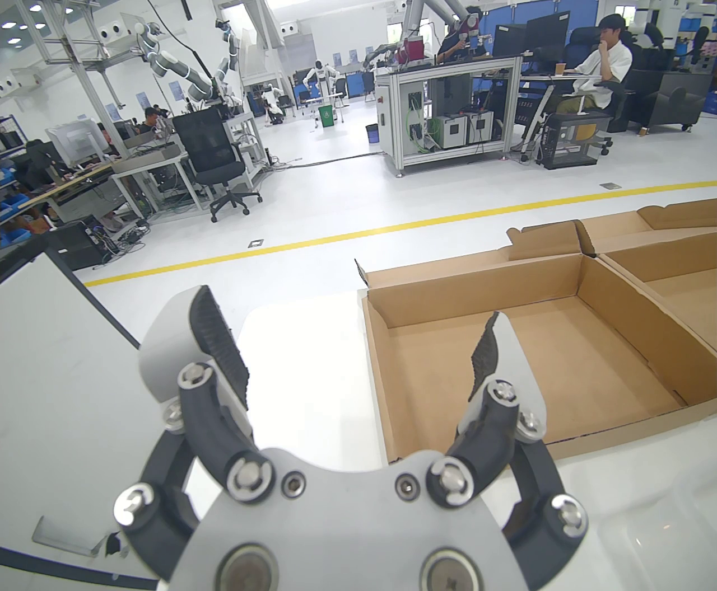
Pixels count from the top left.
What margin of depth does the point at (356, 19) have over the point at (569, 409)?
A. 103 centimeters
B. 207 centimeters
C. 418 centimeters

C

In three-dimensional space, how far apart are the point at (569, 409) and the point at (162, 22)?
A. 466 centimeters
B. 981 centimeters

A

What's the depth of the point at (306, 241) in this frame?
A. 215 centimeters
B. 471 centimeters

A

Who's farther from the camera here, the point at (222, 507) or the point at (171, 216)?
A. the point at (171, 216)
B. the point at (222, 507)

A

